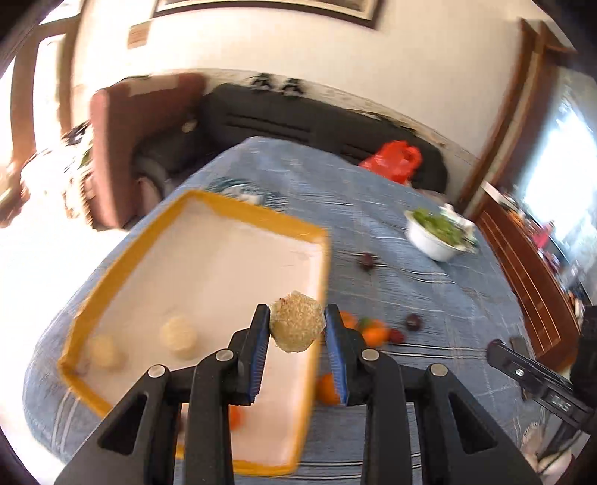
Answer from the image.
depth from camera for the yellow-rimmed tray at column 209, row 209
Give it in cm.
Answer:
33.7 cm.
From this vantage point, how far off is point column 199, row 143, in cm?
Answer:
123.0 cm.
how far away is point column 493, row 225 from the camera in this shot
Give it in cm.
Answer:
101.2 cm.
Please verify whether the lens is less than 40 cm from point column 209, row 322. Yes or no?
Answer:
Yes.
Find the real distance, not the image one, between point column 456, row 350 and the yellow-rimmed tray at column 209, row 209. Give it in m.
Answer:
0.454 m.
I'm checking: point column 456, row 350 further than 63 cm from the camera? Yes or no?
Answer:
No.
